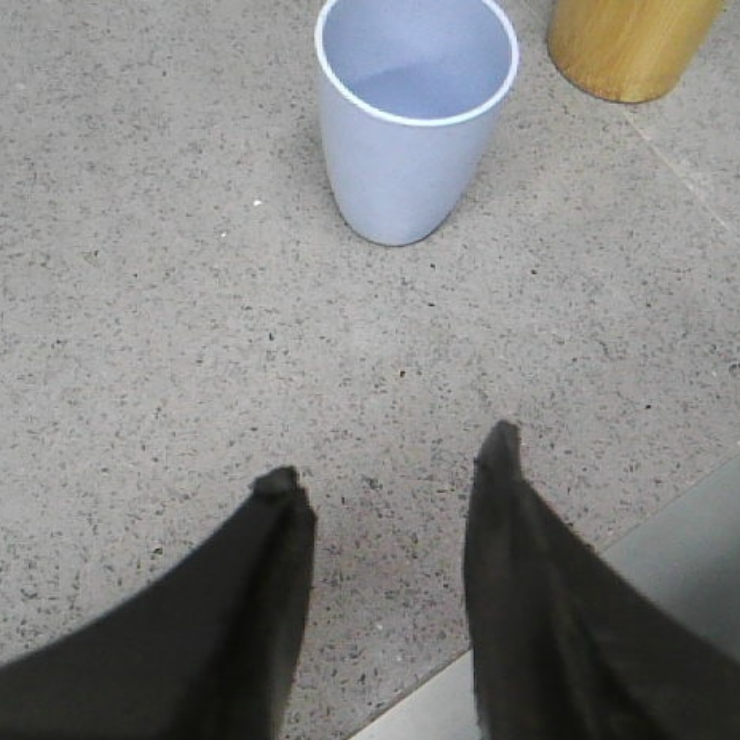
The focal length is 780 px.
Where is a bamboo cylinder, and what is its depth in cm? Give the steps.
Position in the image: (625, 51)
Edge pixels: (551, 51), (694, 51)
Size in the image = 694 - 551 = 143 px
Actual size ≈ 7.5 cm
Depth = focal length * actual size / size in the image = 780 * 7.5 / 143 = 40.9 cm
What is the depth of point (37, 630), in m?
0.297
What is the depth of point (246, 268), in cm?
37.2
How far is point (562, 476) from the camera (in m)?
0.345
